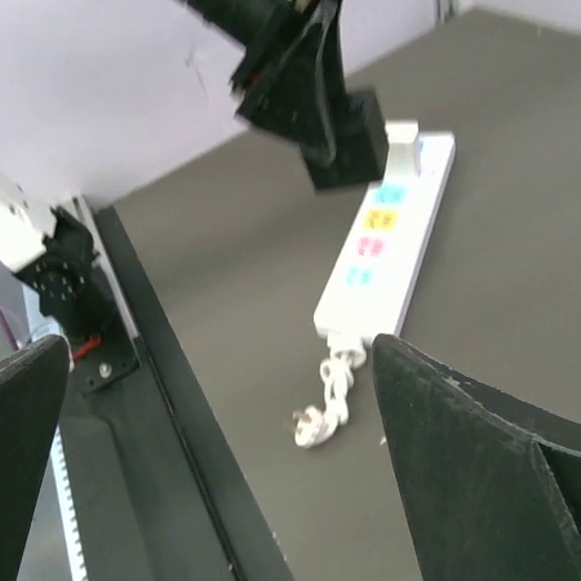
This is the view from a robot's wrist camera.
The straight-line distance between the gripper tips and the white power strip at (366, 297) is 36.8 centimetres.
